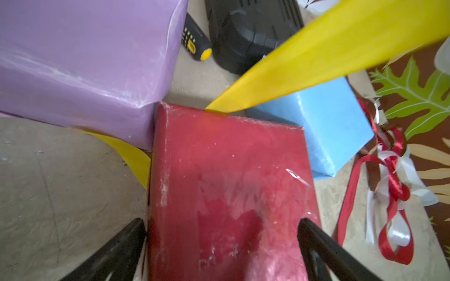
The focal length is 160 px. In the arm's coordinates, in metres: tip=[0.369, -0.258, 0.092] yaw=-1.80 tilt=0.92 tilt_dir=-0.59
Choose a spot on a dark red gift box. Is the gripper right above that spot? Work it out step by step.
Dark red gift box: pixel (232, 192)
Spot straight below the gripper: (224, 228)
Offset right in the image ~ 0.003 m
Offset up in the image ~ 0.019 m
Image right, in the arm's axes = (cos(yaw), sin(yaw)) = (cos(-1.80), sin(-1.80)) = (-0.227, -0.974)
Image up, in the arm's axes = (-sin(yaw), cos(yaw)) = (0.974, -0.227)
Move = offset right * image right + offset up * image up = 0.003 * (-0.227, -0.974) + 0.019 * (0.974, -0.227) = (0.018, -0.007) m
New position = tip + move = (0.369, -0.258) + (0.018, -0.007) = (0.387, -0.265) m
Length of the move = sqrt(0.018**2 + (-0.007)**2) = 0.019 m
Lined up (within 0.02 m)? 0.019 < 0.02, so yes
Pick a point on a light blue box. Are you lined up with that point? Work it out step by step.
Light blue box: pixel (322, 108)
Spot straight below the gripper: (224, 228)
Offset right in the image ~ 0.120 m
Offset up in the image ~ 0.107 m
Image right, in the arm's axes = (cos(yaw), sin(yaw)) = (cos(-1.80), sin(-1.80)) = (-0.227, -0.974)
Image up, in the arm's axes = (-sin(yaw), cos(yaw)) = (0.974, -0.227)
Move = offset right * image right + offset up * image up = 0.120 * (-0.227, -0.974) + 0.107 * (0.974, -0.227) = (0.077, -0.141) m
New position = tip + move = (0.369, -0.258) + (0.077, -0.141) = (0.446, -0.399) m
Length of the move = sqrt(0.077**2 + (-0.141)**2) = 0.161 m
Lined up (within 0.02 m)? 0.161 >= 0.02, so no
